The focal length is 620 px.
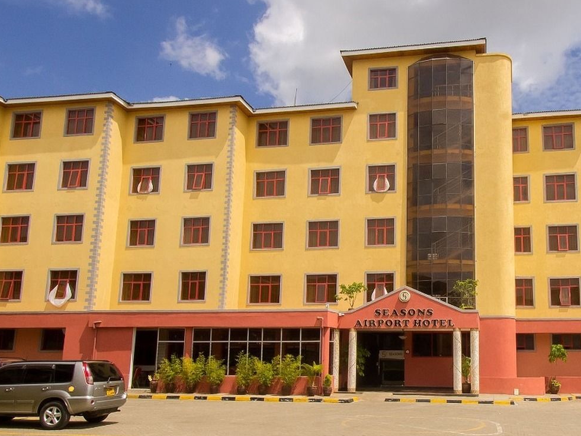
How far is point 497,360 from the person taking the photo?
3114 centimetres

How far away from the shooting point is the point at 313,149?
1483 inches

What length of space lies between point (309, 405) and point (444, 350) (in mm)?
10419

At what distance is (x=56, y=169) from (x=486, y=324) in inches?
1031

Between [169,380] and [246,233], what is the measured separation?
994 cm

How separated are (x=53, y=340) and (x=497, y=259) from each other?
2594cm

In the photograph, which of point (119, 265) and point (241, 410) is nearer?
point (241, 410)

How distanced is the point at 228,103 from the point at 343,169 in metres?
7.72

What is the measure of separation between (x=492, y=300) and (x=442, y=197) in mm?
6501

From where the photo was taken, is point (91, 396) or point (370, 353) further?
point (370, 353)

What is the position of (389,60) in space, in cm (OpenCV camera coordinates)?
(610, -952, 3778)

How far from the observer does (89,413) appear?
1835cm

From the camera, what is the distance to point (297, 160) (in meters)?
37.8

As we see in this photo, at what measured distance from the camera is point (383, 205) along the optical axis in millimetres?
35491

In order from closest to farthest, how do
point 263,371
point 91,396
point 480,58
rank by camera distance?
point 91,396, point 263,371, point 480,58

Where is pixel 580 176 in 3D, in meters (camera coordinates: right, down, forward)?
(17.47, -2.62, 35.11)

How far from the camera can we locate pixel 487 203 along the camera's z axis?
3396 cm

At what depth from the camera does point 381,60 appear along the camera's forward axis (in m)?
37.9

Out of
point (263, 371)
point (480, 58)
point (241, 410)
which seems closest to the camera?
point (241, 410)

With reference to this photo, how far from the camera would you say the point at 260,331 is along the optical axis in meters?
33.1

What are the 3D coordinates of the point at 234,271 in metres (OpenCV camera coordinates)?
(-3.08, 3.13, 36.61)

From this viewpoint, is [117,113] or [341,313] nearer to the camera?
[341,313]

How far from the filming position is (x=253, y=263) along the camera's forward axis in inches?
1457
